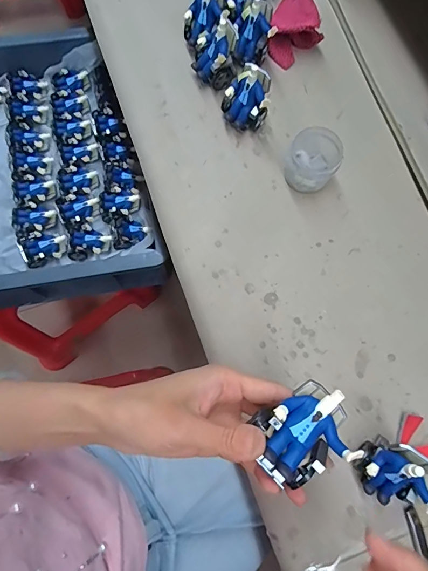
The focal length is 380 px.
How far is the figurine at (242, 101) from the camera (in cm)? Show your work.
Edges: (246, 63), (245, 130)
Actual size ≈ 7.2 cm
Size in the image = sqrt((246 - 245)^2 + (130 - 63)^2) = 67 px
Distance = focal length * actual size / size in the image = 380 * 7.2 / 67 = 40.8 cm
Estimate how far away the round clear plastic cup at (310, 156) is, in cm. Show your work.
Edges: (314, 126), (314, 192)
Actual size ≈ 6.9 cm
Size in the image = 192 - 126 = 66 px
Distance = focal length * actual size / size in the image = 380 * 6.9 / 66 = 39.7 cm
